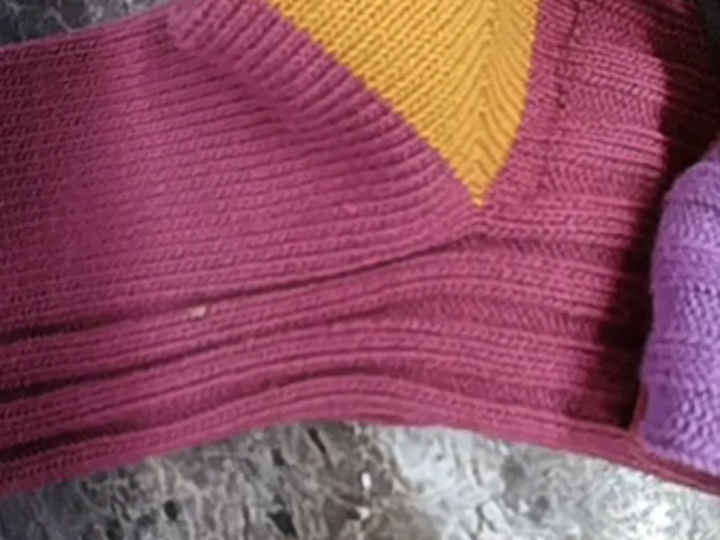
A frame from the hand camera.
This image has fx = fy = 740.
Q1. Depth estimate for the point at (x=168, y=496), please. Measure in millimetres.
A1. Approximately 106 millimetres.

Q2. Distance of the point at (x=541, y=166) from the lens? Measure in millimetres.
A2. Approximately 99 millimetres.

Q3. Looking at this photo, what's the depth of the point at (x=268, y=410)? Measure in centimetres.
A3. Approximately 10.1 centimetres.

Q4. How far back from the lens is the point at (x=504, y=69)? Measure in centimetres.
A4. Approximately 9.6 centimetres.

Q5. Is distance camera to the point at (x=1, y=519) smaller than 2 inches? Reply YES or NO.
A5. NO.

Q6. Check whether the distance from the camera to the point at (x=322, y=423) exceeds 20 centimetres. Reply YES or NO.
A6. NO.

